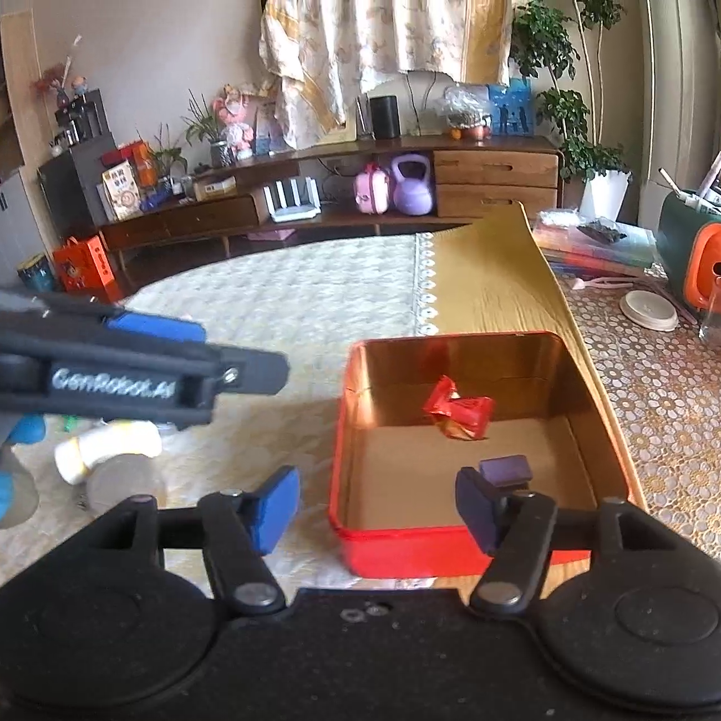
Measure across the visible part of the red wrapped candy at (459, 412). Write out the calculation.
Actual size ≈ 5.6 cm
Opposite edges: (428, 396), (487, 426)
Apparent size = √((487 - 428)² + (426 - 396)²) = 66 px
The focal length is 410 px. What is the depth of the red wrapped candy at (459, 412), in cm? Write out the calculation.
Depth = focal length · actual size / apparent size = 410 · 5.6 / 66 = 34.8 cm
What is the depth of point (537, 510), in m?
0.084
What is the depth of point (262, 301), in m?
0.563
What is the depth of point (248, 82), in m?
1.617
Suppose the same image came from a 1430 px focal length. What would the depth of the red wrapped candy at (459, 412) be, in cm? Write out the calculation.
Depth = focal length · actual size / apparent size = 1430 · 5.6 / 66 = 121.3 cm
